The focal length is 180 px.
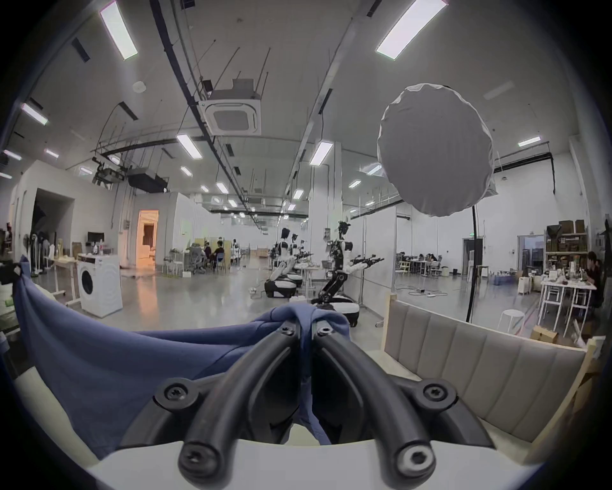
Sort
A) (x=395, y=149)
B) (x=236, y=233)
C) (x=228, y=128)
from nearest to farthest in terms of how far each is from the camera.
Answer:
(x=395, y=149), (x=228, y=128), (x=236, y=233)

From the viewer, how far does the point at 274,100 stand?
4.060m

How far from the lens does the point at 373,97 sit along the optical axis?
145.72 inches

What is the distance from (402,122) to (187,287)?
5211mm

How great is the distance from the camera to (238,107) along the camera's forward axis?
225.4cm

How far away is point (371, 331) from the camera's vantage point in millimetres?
2270

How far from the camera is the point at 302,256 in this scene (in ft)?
13.362

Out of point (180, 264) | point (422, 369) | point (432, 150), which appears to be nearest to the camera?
point (422, 369)

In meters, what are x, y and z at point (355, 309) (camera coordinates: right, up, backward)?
(0.706, -0.924, -2.436)

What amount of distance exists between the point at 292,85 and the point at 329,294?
16.503ft

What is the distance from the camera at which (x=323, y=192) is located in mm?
6357

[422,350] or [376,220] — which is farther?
[376,220]

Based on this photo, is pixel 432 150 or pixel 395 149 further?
pixel 395 149

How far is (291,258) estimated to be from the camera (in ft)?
12.966

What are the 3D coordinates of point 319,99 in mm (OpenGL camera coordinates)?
(284, 3117, -3060)

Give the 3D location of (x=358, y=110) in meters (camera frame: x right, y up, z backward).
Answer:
(1.591, 4.047, -4.346)

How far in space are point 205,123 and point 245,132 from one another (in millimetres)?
1282

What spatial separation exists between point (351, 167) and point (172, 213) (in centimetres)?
781.3

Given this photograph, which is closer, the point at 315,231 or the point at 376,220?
the point at 376,220

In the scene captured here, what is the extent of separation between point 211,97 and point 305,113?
343.2 cm

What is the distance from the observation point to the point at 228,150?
6.561m

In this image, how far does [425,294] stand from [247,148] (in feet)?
27.004

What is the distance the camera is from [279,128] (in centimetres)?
547.2
